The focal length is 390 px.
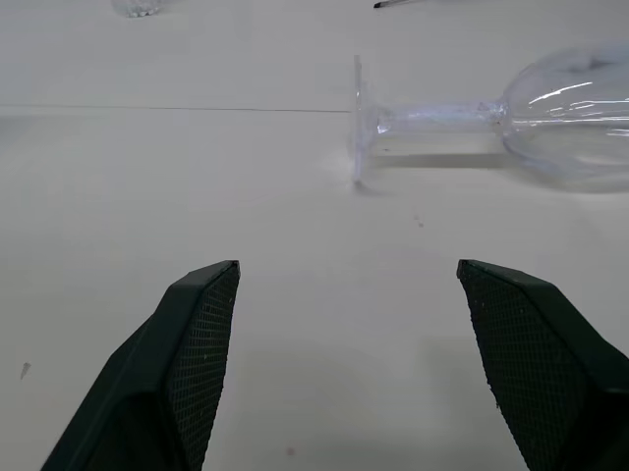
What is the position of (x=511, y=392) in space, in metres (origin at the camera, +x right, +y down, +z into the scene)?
(0.040, 0.031, 0.076)

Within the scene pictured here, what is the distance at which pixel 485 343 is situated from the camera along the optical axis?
89 millimetres

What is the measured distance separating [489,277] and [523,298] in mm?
13

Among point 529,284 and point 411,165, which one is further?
point 411,165

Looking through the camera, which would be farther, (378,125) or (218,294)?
(378,125)

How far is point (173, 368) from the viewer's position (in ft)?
0.198

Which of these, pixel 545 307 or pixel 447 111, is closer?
pixel 545 307

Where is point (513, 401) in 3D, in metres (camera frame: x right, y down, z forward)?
(0.040, 0.033, 0.076)

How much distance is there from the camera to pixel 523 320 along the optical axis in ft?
0.241

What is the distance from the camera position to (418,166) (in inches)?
8.64

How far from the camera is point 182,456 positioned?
0.064 m

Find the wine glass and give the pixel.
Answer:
(431,117)

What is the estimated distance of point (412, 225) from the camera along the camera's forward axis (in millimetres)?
195

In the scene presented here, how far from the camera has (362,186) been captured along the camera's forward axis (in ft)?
0.712

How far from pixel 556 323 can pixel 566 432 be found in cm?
1.7

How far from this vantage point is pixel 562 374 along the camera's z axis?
0.062 metres

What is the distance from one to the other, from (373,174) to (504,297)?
0.149m
